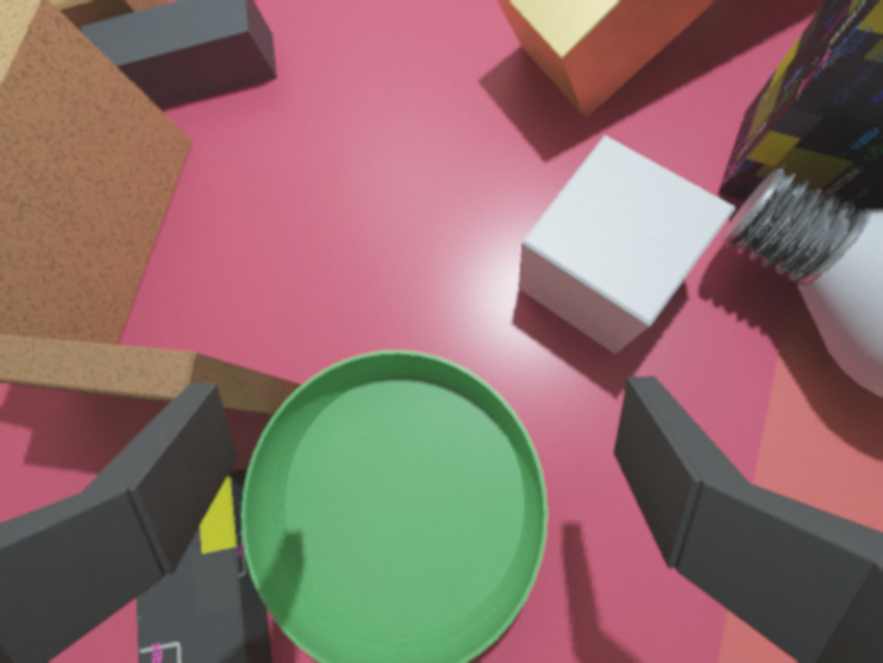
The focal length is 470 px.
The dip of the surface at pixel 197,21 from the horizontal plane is 0°.
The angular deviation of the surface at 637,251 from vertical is 90°.
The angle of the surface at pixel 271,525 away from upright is 21°.
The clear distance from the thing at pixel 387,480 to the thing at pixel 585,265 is 3.8 centimeters.
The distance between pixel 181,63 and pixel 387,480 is 19.4 centimeters.
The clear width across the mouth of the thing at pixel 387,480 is 9.3 centimeters.
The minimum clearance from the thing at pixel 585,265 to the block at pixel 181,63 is 14.9 centimeters.
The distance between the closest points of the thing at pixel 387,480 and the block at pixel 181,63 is 14.4 centimeters.
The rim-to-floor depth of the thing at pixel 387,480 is 1.8 centimeters.
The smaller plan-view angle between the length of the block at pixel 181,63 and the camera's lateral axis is 10°.
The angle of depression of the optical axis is 74°.
